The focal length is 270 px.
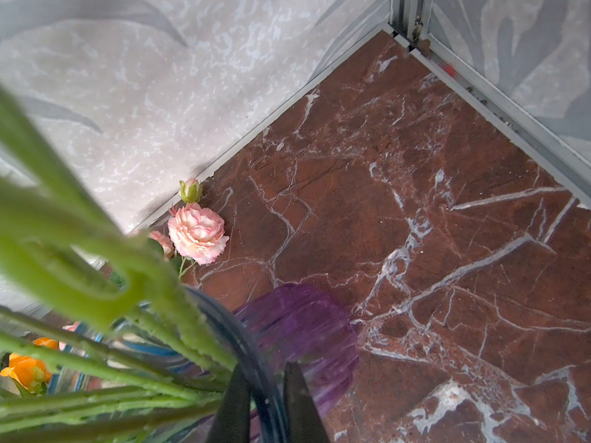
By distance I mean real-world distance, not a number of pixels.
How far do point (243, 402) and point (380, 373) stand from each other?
0.231 metres

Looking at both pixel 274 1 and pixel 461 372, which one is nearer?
pixel 461 372

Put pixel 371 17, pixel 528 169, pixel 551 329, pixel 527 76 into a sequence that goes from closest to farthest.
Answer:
1. pixel 551 329
2. pixel 528 169
3. pixel 527 76
4. pixel 371 17

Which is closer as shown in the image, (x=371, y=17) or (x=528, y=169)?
(x=528, y=169)

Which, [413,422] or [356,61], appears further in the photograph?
[356,61]

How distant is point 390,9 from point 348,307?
1.091 ft

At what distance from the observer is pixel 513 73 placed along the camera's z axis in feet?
1.015

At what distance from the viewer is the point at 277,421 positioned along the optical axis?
7.8cm

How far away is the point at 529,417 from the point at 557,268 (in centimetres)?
11.3

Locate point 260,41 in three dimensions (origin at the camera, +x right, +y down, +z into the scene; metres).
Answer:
(-0.041, -0.186, 0.295)

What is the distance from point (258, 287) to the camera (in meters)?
0.314

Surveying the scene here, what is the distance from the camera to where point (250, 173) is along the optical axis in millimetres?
350

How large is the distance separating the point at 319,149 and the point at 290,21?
5.27 inches

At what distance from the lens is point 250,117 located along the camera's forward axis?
36.6 cm

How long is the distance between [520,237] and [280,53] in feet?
0.976

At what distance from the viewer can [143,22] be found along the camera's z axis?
221mm

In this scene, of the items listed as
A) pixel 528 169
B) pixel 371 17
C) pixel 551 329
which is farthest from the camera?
pixel 371 17

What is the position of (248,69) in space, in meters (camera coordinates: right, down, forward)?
(-0.057, -0.168, 0.312)

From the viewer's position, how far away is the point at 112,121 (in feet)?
0.883

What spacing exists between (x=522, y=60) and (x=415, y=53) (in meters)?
0.097

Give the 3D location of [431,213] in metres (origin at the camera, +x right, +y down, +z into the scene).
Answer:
(0.131, -0.007, 0.284)

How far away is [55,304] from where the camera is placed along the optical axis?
65 mm

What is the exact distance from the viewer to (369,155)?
1.027 ft
